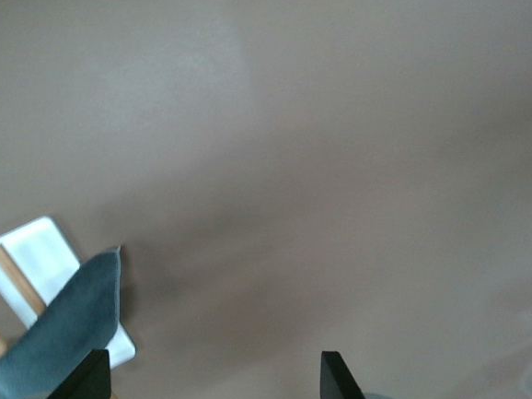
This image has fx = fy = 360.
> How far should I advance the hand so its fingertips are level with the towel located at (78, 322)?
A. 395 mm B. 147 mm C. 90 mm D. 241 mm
D
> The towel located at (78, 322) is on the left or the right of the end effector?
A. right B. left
B
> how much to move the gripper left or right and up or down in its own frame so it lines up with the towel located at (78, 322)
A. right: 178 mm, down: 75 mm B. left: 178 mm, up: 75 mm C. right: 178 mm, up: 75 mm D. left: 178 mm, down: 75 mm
D
